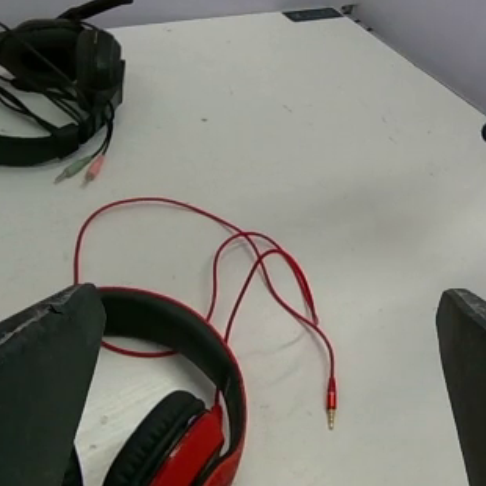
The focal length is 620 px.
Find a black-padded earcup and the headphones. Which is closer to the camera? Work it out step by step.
Black-padded earcup: at (163, 428), depth ≈ 33.0 cm
Headphones: at (66, 60), depth ≈ 62.5 cm
Depths: 33.0 < 62.5
Answer: black-padded earcup
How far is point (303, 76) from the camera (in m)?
0.81
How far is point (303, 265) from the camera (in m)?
0.56
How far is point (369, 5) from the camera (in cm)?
104.5
